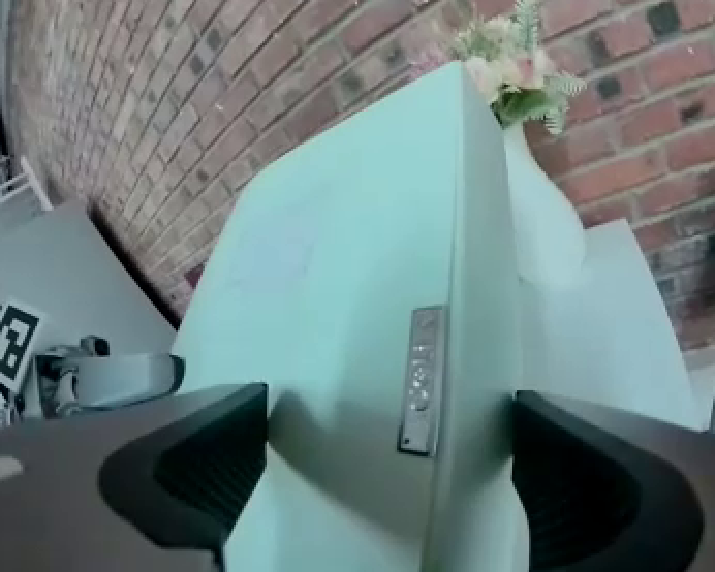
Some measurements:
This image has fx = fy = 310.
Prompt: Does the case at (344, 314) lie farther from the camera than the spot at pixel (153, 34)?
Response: No.

